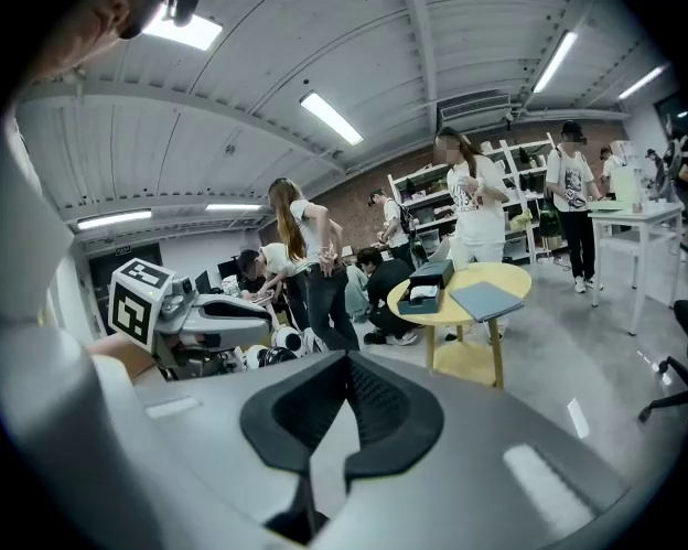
1. From this vantage point, how far off is the box near [430, 287]? Reply in plain English.
I'd say 0.61 meters.
2. From this vantage point, how far off is point [414, 122]? Reply in plain English.
I'd say 2.24 meters.
3. From this vantage point, how far off is point [353, 312]? Reply in plain English.
I'd say 2.15 meters.
